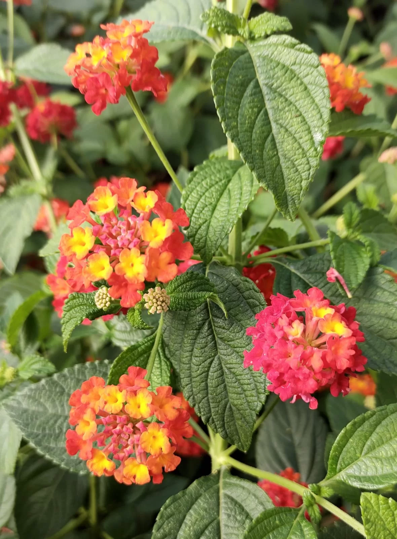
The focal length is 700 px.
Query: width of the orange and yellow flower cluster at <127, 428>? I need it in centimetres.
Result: roughly 3.5 cm
